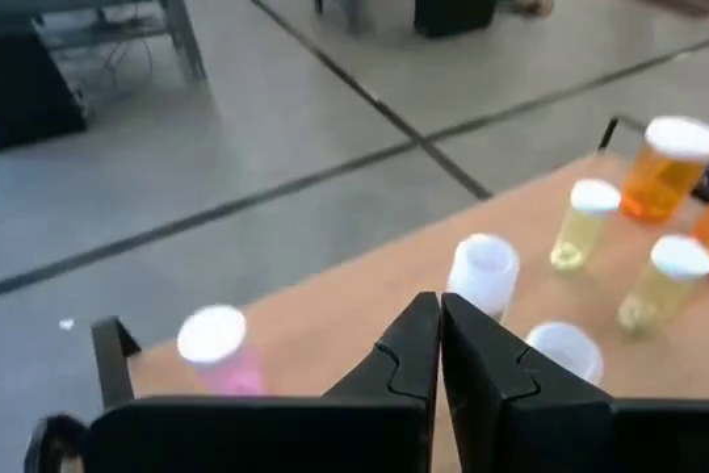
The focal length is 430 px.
Before I pick it up, is the white ribbed cap @ (x=595, y=196) wider than 50 mm? Yes or no?
No.

What's the camera's distance to the white ribbed cap @ (x=595, y=196)? A rough figure will do. Tell me briefly.
I'd estimate 240 mm.

depth of the pink bottle @ (x=213, y=348)
A rough figure will do. Tell me briefly.
164 mm from the camera.

How much is the distance from the white ribbed cap @ (x=595, y=196) to the pink bottle @ (x=213, y=348)? A rough figure will do. Tell me briefly.
Straight line: 208 mm.

